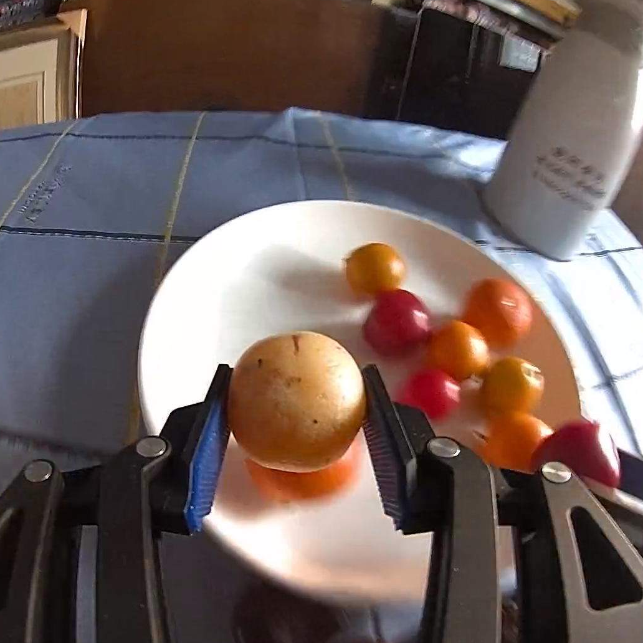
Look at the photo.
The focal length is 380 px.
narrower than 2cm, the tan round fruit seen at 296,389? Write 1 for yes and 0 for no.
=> 0
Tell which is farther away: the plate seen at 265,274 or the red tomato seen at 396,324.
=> Comparing the plate seen at 265,274 with the red tomato seen at 396,324, the object at greater depth is the plate.
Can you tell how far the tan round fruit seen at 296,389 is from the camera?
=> In this image, the depth of the tan round fruit seen at 296,389 is roughly 9.6cm.
